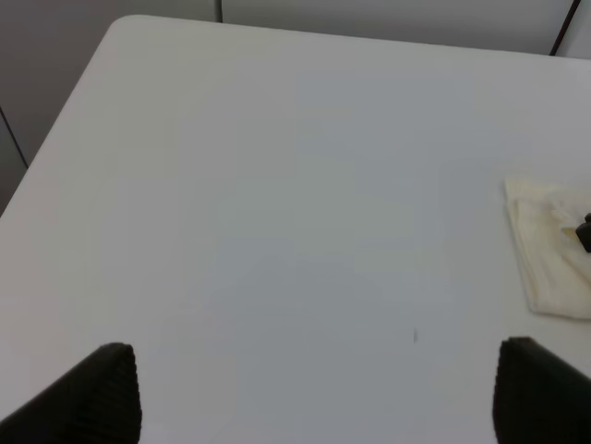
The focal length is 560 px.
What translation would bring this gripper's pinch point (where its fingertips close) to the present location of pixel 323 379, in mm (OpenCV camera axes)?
(11, 67, 232)

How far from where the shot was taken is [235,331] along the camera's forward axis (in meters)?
0.374

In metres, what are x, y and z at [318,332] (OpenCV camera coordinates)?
(0.011, 0.071, 0.378)

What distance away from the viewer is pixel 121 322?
373mm

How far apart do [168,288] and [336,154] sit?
193 millimetres

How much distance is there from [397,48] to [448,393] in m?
0.392

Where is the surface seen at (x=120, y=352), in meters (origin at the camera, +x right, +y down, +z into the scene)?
(-0.036, 0.025, 0.114)

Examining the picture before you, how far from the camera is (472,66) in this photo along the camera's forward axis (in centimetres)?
60.2

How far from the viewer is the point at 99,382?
103 mm

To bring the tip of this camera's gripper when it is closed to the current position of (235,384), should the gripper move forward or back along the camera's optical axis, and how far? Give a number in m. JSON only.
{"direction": "forward", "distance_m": 0.226}

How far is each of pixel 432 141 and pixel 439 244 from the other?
124 millimetres

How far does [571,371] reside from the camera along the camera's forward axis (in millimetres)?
102

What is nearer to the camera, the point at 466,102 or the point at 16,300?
the point at 16,300

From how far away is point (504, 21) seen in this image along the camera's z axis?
0.633m

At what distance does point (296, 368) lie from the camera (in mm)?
359

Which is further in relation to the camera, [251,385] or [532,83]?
[532,83]

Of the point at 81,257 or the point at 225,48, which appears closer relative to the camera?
the point at 81,257

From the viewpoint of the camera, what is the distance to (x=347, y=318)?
386 mm

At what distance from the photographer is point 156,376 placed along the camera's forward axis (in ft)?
1.146

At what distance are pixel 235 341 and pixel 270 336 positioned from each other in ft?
0.077

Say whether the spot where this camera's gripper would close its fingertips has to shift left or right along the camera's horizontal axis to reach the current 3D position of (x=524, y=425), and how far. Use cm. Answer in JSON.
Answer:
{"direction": "right", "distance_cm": 3.9}

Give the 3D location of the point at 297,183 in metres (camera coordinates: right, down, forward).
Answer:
(-0.003, -0.036, 0.469)

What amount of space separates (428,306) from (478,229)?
9.1 centimetres

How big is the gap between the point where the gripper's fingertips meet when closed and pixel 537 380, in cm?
4.5
